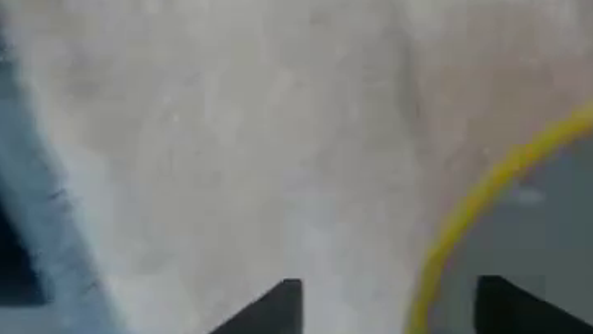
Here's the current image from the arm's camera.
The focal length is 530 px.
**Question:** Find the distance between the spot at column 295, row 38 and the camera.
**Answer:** It's 7.2 in away.

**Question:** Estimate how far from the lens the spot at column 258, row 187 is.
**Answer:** About 7.9 in.

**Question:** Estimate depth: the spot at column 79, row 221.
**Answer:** The camera is 8.8 in from the spot at column 79, row 221.

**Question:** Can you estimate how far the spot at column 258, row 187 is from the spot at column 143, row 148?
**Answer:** approx 1.8 in

